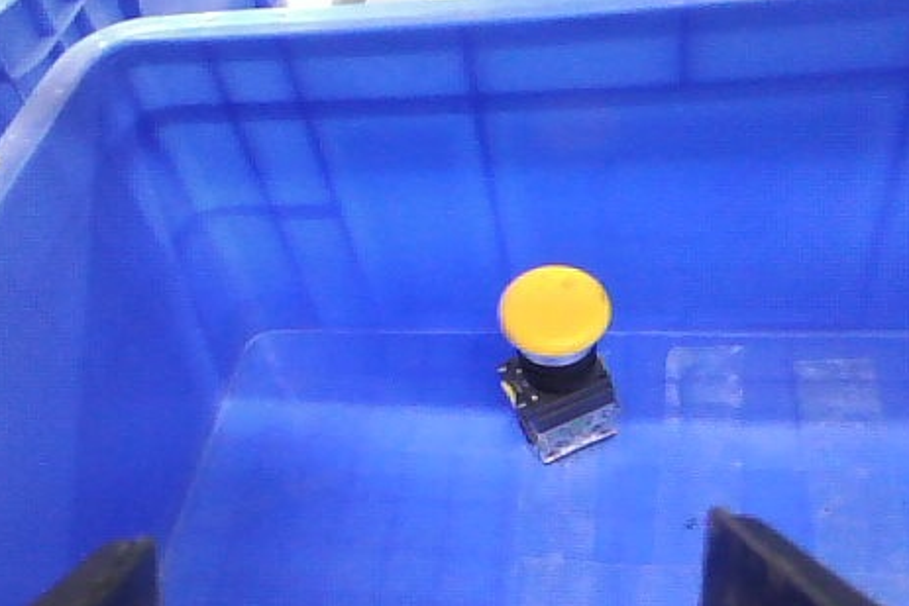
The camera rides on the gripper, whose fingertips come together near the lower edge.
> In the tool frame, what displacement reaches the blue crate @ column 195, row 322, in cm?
Left 9.0cm; down 6.1cm; forward 27.1cm
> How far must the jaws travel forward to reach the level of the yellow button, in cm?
Around 19.9cm
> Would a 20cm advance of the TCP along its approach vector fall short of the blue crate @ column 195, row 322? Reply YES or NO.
YES
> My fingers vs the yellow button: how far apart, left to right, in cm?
Right 4.5cm
